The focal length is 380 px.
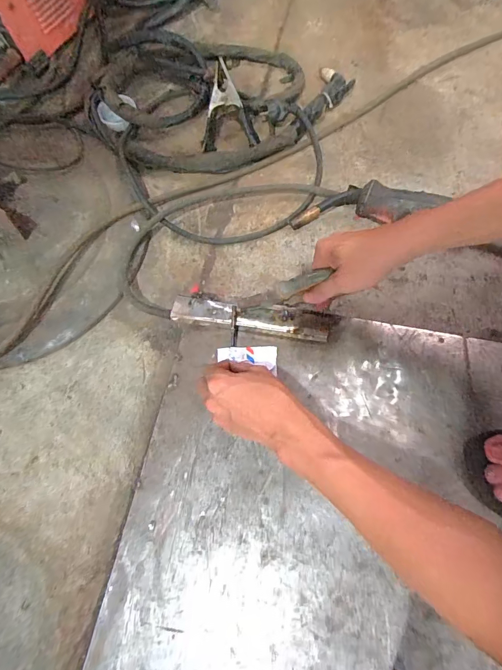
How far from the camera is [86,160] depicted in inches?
24.56

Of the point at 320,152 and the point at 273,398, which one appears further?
the point at 320,152

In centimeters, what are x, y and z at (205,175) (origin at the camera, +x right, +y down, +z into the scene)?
(-7.7, -26.9, 62.1)

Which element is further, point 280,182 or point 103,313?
point 280,182

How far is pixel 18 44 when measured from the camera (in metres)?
0.680

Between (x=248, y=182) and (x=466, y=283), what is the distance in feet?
1.206

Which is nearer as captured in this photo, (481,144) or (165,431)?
(165,431)

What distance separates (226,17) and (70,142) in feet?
1.372

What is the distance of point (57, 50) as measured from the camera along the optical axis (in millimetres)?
712

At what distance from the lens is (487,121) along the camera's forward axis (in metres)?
0.624

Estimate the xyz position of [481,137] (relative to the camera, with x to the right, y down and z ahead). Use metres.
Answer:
(0.387, -0.333, 0.615)

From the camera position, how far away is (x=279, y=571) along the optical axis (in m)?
0.407

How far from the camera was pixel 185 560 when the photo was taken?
1.368 ft

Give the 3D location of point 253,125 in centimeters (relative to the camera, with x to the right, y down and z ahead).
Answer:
(0.5, -36.8, 64.3)

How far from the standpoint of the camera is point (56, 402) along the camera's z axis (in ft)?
1.688

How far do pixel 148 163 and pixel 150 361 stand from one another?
34.6 centimetres

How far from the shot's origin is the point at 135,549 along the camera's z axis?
16.69 inches

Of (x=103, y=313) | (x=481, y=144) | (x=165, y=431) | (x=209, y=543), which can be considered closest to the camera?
(x=209, y=543)

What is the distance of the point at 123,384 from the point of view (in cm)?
52.0

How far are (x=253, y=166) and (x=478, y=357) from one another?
445 mm

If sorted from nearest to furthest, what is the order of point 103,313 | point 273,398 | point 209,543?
1. point 273,398
2. point 209,543
3. point 103,313

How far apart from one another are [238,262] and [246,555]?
0.382 meters

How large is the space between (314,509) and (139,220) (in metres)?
0.476
